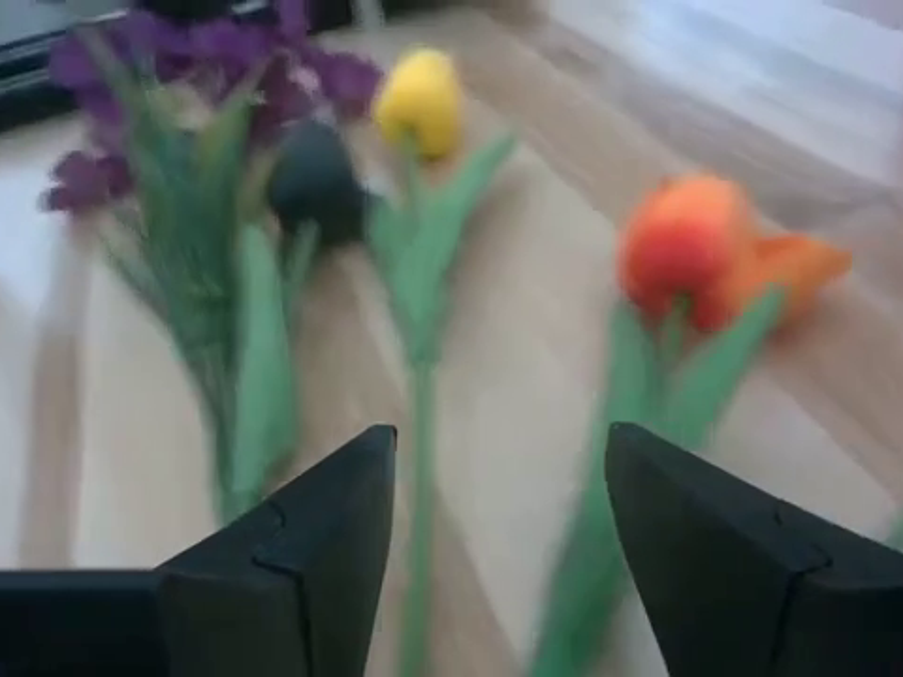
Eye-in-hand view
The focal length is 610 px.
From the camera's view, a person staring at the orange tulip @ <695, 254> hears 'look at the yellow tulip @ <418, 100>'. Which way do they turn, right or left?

left

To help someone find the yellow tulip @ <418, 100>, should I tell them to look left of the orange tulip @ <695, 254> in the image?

yes

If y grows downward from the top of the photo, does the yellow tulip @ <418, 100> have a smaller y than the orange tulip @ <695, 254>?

yes

